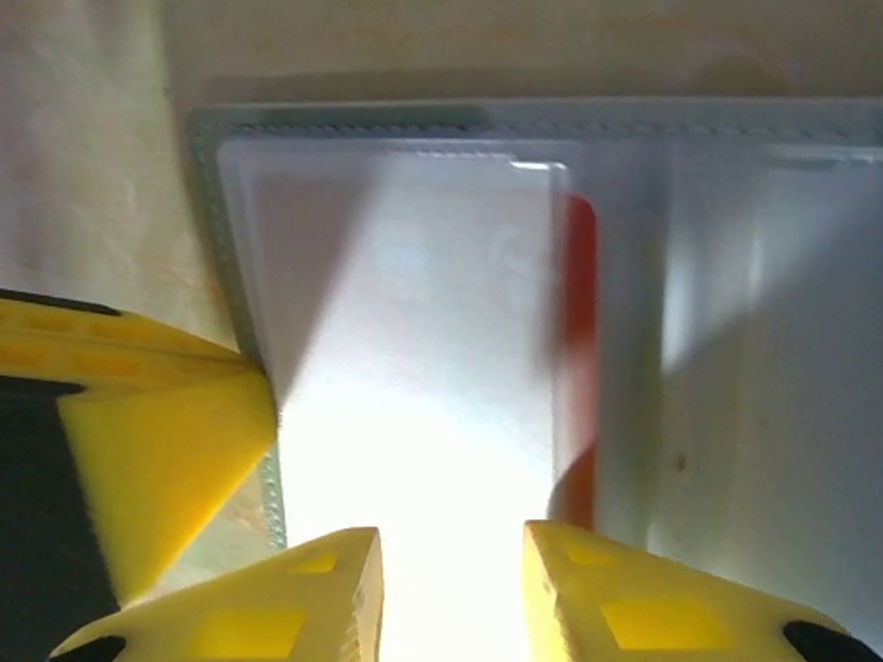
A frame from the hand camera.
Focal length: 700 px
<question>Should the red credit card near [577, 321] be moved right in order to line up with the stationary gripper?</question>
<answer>nope</answer>
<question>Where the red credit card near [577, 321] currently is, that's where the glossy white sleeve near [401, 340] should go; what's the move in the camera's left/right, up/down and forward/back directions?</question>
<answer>right: 2.3 centimetres / up: 0.4 centimetres / back: 1.8 centimetres</answer>
